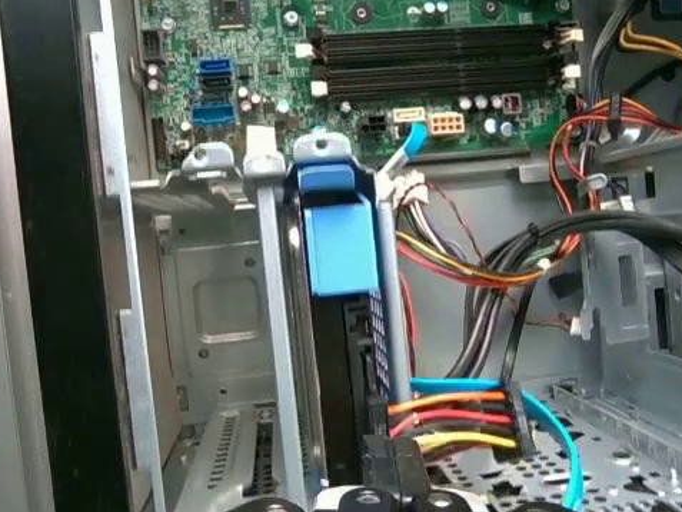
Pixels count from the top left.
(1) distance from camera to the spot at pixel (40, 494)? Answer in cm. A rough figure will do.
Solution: 32 cm.
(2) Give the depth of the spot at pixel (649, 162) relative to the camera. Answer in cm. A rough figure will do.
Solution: 28 cm.
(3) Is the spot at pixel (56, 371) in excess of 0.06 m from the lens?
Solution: Yes.
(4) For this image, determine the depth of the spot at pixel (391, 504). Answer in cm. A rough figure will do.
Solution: 11 cm.
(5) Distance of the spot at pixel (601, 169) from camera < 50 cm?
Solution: Yes.
